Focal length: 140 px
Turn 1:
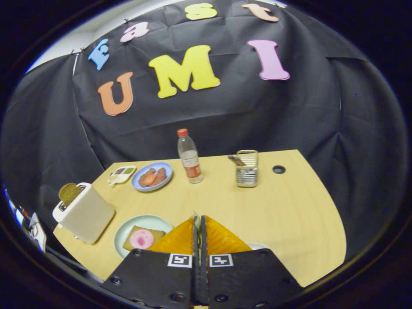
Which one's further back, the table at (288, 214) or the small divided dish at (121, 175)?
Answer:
small divided dish
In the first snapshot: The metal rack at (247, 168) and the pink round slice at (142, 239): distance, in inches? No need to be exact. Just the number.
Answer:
16
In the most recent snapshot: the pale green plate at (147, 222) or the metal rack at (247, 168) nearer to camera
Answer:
pale green plate
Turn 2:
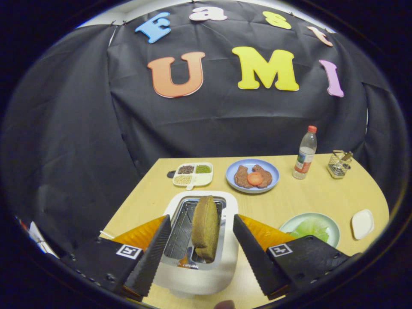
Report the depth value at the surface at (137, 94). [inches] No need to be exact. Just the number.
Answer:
26
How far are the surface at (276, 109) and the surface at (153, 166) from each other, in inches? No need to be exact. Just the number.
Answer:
30
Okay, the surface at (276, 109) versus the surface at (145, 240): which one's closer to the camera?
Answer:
surface at (145, 240)
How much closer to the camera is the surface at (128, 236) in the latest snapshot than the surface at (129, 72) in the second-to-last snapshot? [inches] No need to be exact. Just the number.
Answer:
22
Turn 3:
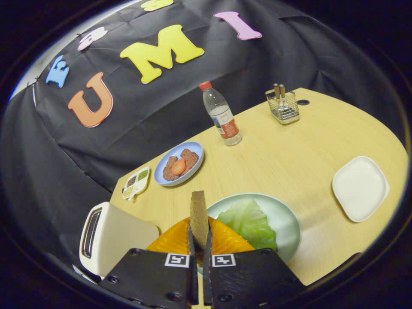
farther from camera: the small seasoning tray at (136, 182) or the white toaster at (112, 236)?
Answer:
small seasoning tray
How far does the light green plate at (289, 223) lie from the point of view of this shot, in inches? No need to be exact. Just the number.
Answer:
7
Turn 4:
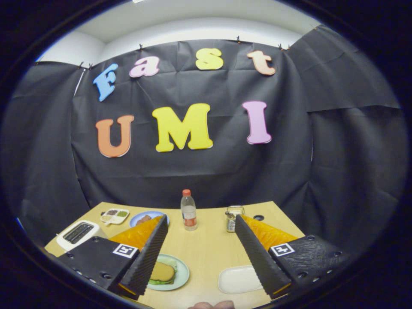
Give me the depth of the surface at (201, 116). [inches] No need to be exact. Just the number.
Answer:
32
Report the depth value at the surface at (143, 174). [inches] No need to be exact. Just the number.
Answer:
33
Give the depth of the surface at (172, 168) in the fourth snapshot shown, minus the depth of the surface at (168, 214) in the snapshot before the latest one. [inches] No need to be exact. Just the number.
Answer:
20
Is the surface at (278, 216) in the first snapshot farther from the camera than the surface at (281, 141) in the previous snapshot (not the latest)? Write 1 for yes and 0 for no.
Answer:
0
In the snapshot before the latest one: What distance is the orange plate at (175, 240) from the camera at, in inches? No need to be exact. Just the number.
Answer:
3
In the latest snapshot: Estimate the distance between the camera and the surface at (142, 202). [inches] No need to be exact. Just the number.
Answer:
34
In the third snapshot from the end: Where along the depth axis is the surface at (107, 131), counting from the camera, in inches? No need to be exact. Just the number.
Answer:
25
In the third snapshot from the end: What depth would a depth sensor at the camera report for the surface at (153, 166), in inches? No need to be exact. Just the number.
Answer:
27
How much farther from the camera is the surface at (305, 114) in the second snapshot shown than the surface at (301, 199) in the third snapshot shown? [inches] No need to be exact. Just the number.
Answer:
16
